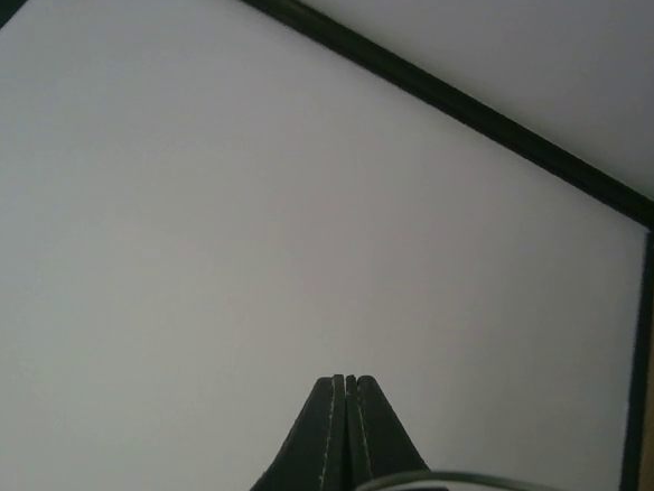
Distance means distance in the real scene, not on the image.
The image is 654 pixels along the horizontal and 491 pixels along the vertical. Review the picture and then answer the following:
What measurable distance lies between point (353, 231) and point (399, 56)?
28.2 centimetres

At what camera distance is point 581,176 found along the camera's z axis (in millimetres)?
677

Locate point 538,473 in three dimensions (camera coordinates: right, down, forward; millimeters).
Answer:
(268, 290, 543)

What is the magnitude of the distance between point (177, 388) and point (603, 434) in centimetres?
55.9

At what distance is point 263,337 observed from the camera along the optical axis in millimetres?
506

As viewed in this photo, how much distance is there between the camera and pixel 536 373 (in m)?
0.58

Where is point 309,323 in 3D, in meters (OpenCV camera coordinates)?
(-0.020, 0.093, 0.525)

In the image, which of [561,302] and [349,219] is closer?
[349,219]

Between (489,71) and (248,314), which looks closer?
(248,314)

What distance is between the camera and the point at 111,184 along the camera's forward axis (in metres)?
0.51

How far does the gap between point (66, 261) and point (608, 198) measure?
0.78m

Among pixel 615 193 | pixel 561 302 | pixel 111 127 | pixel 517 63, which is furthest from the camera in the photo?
pixel 615 193

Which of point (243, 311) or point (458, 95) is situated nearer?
point (243, 311)

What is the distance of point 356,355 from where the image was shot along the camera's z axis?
0.53 meters

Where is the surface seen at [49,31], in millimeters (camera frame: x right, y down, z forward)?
(-341, -262, 546)

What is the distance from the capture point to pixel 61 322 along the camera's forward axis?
0.46 metres

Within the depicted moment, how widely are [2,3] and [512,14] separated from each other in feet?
2.02

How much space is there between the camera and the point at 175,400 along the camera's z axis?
0.47 meters

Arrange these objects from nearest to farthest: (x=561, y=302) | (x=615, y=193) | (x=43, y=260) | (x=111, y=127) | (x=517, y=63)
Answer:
1. (x=43, y=260)
2. (x=111, y=127)
3. (x=517, y=63)
4. (x=561, y=302)
5. (x=615, y=193)

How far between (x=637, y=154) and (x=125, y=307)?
0.72 metres

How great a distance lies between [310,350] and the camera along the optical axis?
51.6cm

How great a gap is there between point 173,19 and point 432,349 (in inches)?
21.94

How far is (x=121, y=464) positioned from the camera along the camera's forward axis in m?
0.44
